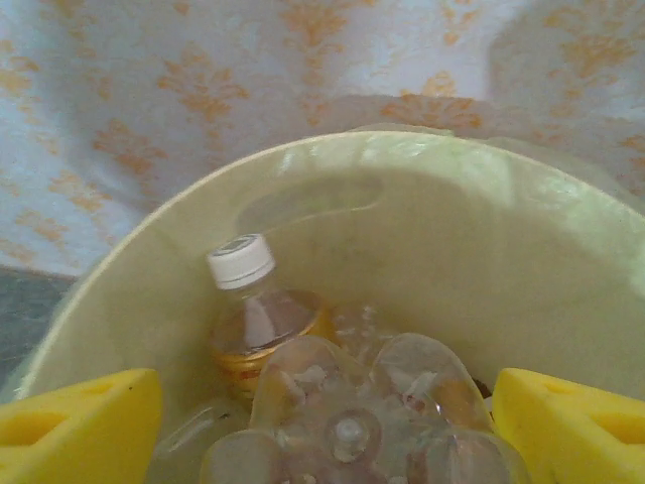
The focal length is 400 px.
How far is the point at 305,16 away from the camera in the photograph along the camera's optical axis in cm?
20.3

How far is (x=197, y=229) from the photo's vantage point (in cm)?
18.5

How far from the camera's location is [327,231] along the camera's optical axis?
0.785ft

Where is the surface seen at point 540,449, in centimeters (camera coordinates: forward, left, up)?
(7.5, -4.1, -4.1)

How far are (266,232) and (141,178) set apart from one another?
16.5cm

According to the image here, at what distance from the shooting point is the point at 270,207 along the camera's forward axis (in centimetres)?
20.8

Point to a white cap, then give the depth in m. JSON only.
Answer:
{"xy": [243, 264], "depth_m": 0.184}

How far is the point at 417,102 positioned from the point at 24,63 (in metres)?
0.253

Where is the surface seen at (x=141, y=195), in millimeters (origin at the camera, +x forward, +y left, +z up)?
(342, 162, 38)

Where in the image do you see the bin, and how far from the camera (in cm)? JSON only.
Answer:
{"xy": [524, 252], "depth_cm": 20.5}

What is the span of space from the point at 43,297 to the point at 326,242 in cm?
40.7

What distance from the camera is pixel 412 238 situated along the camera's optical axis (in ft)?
0.777

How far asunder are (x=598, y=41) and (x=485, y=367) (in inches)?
8.08

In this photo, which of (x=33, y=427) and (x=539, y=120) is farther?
(x=539, y=120)

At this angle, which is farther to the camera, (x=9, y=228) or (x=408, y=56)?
(x=9, y=228)

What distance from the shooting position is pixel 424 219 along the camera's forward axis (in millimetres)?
223

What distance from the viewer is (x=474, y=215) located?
0.682ft

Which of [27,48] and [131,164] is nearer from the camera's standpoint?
[27,48]

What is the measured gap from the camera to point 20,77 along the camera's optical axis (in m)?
0.264
